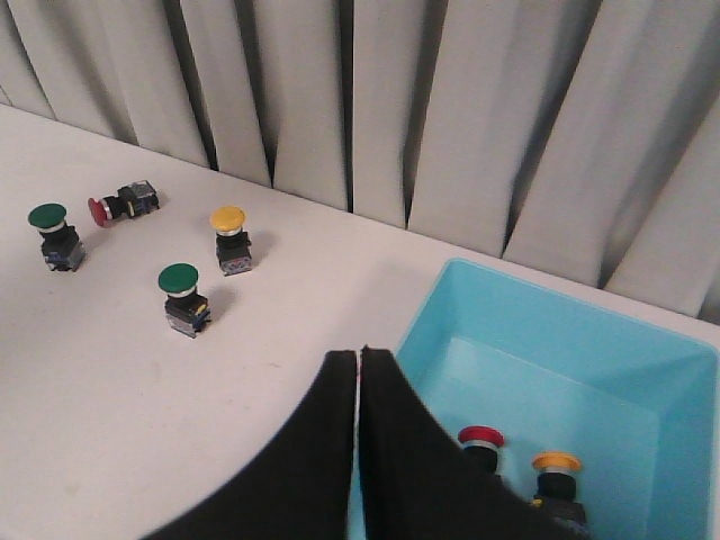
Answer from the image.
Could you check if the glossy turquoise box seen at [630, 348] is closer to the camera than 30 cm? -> No
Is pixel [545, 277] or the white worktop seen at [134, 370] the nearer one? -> The white worktop seen at [134, 370]
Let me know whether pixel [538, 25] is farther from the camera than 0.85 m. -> No
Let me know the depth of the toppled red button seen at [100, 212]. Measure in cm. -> Approx. 68.7 cm
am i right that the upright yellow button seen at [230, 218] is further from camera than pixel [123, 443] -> Yes
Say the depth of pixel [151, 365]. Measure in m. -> Approx. 0.561 m
